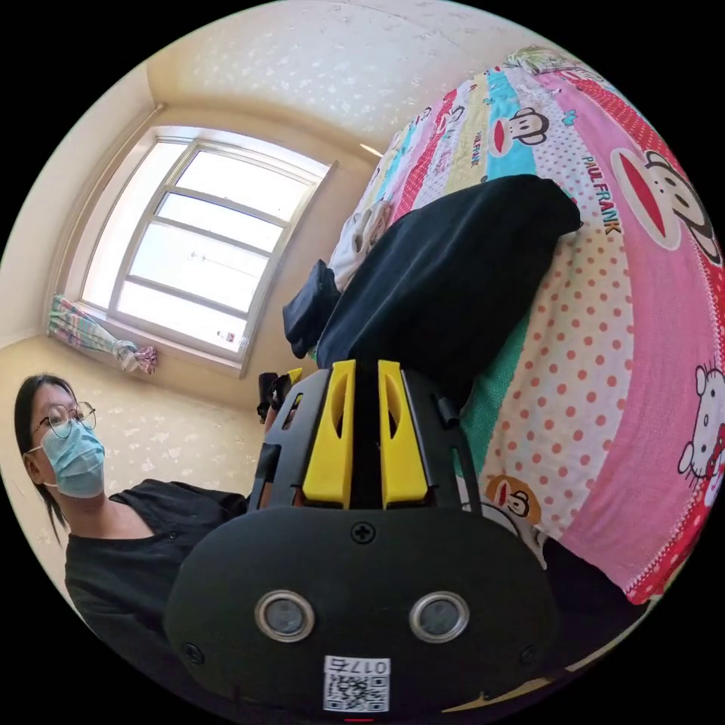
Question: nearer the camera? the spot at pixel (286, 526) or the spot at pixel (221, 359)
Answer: the spot at pixel (286, 526)

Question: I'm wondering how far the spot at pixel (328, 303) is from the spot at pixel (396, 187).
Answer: approximately 1.7 ft

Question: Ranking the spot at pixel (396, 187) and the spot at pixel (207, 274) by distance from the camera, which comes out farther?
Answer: the spot at pixel (207, 274)

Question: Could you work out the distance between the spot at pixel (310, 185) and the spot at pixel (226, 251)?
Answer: approximately 3.1 ft

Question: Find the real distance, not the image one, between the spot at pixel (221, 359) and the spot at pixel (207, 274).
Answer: approximately 2.3 ft

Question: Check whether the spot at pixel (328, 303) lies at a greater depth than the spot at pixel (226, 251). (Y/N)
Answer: N

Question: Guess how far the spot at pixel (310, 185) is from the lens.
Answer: approximately 4.6 ft

